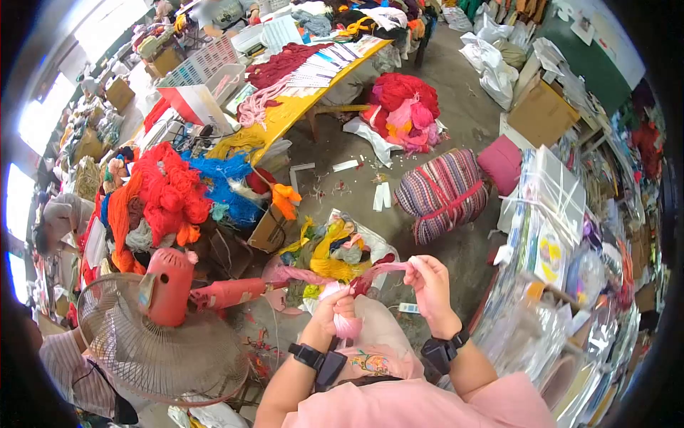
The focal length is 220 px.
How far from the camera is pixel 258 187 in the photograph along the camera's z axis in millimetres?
1030

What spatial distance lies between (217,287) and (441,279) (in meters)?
0.527

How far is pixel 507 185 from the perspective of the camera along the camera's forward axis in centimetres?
85.3

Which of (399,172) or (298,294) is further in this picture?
(399,172)

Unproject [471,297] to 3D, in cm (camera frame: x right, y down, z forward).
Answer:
(83.4, 53.8, 117.3)

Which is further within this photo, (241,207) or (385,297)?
(385,297)

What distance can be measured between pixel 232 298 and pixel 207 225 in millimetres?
546

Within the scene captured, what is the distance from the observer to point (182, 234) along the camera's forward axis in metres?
0.601

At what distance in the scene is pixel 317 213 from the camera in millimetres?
1326

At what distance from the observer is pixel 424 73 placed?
158.1cm

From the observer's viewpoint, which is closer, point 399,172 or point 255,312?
point 255,312

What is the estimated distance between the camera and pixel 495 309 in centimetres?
47.4

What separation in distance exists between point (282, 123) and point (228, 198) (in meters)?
0.387

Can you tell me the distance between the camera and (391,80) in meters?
1.094

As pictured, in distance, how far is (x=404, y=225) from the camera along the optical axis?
1304 millimetres

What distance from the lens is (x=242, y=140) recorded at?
0.790m

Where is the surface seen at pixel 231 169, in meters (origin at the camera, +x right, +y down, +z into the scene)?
(-0.411, -0.168, 0.732)

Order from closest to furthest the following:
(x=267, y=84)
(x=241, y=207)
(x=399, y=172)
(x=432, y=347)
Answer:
(x=432, y=347) → (x=241, y=207) → (x=267, y=84) → (x=399, y=172)

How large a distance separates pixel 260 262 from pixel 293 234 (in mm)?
272

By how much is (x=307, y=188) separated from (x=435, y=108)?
3.273 feet

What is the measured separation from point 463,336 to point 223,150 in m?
0.936

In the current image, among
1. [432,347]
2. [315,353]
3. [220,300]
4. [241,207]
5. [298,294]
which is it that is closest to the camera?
[432,347]

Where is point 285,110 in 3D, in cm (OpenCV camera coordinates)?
(-25.1, -45.9, 87.7)
